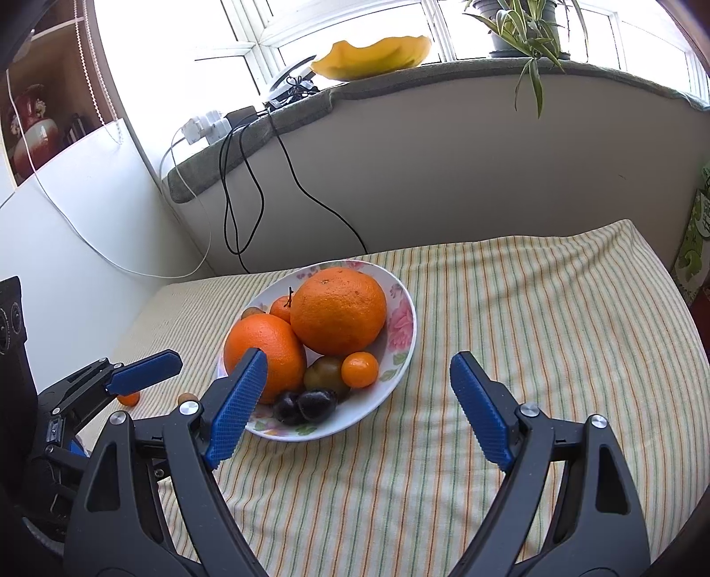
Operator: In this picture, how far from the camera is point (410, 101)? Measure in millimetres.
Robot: About 305 mm from the camera.
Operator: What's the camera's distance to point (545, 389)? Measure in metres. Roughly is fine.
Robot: Somewhere near 0.14 m.
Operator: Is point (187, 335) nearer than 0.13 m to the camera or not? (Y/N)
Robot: N
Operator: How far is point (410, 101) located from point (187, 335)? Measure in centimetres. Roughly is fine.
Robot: They're about 44 cm apart.
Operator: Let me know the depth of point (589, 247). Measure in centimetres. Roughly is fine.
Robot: Somewhere near 20 cm.
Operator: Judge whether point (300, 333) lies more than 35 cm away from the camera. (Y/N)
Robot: N
